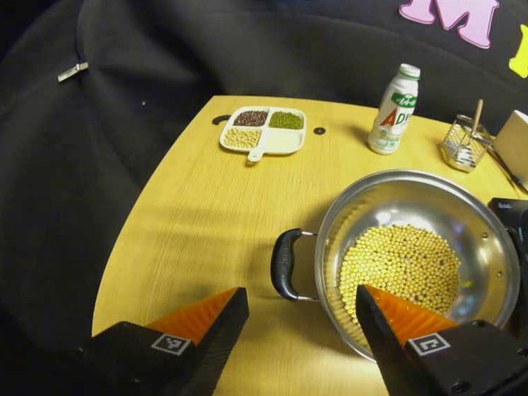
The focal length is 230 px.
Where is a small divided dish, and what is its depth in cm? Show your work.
Location: (279, 139)
Edges: (221, 134), (305, 134)
Size in the image = 305 - 221 = 84 px
Real size ≈ 16.3 cm
Depth = focal length · real size / size in the image = 230 · 16.3 / 84 = 44.6 cm
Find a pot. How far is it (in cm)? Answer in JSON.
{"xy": [399, 196], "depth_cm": 29.9}
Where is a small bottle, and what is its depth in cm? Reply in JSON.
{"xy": [399, 99], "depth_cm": 33.7}
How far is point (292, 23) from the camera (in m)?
0.425
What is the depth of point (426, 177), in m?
0.282
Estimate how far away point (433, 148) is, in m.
0.476
